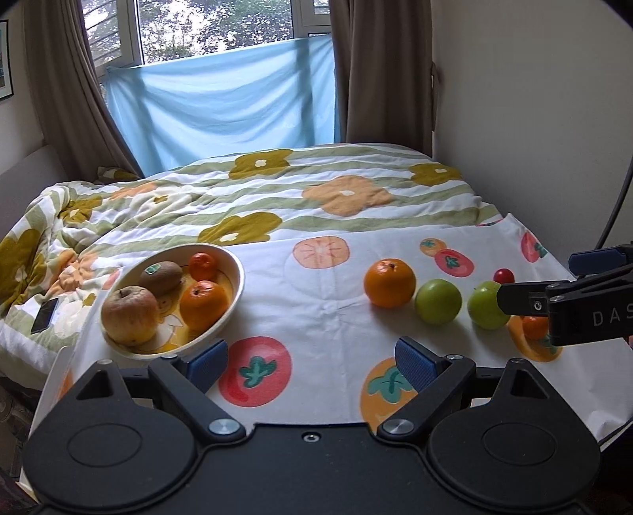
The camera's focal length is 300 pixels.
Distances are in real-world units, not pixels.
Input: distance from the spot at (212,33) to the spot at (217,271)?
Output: 148.5 centimetres
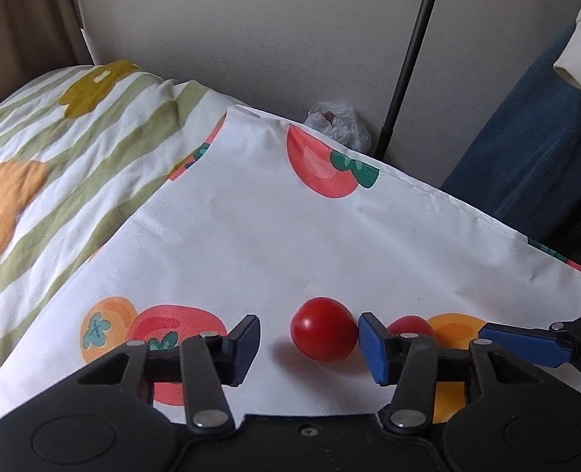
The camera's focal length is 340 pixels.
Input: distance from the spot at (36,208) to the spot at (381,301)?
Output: 57.0 centimetres
